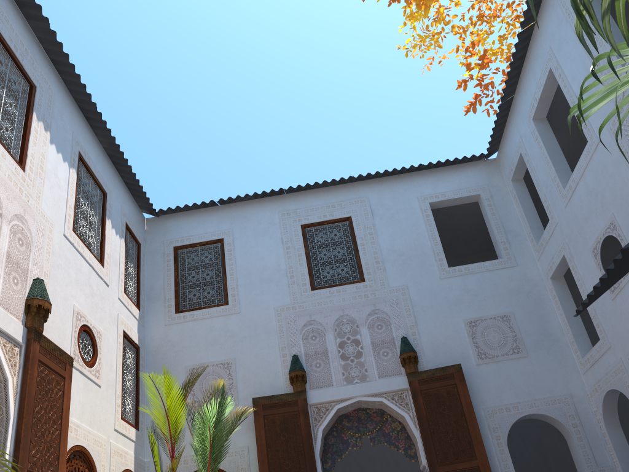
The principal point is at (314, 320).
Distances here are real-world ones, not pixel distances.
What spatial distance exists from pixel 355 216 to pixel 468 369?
2.39 metres

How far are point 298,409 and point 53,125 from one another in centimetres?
352

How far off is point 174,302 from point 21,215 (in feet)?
8.42

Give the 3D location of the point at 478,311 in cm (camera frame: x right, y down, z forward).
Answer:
(184, -10, 603)

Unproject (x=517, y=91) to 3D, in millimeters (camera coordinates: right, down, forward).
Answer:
(2262, -2552, 5996)

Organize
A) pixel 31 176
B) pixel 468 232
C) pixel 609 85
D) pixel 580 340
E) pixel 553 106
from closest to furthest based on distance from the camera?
pixel 609 85 → pixel 31 176 → pixel 580 340 → pixel 553 106 → pixel 468 232

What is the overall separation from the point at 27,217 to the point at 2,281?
0.70 m

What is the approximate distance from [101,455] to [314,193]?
13.4 ft

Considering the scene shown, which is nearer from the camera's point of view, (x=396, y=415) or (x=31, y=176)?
(x=31, y=176)

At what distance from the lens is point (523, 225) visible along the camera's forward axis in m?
6.45

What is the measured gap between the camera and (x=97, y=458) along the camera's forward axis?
4557 millimetres

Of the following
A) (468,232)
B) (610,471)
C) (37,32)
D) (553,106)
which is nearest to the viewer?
(37,32)

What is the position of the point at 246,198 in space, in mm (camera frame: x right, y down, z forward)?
(-896, -1607, 7041)

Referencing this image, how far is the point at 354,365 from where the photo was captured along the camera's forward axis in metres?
5.87

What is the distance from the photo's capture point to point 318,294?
6304mm

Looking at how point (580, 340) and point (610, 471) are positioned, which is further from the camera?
point (580, 340)

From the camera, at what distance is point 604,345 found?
197 inches

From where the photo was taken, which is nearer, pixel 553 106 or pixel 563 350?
pixel 563 350

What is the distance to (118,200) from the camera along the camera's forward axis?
6.15 metres

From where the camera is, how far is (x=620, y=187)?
14.3ft

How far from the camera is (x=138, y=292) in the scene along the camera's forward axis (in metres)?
6.31

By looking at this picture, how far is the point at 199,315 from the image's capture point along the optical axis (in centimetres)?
633

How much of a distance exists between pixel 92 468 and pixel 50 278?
159 cm
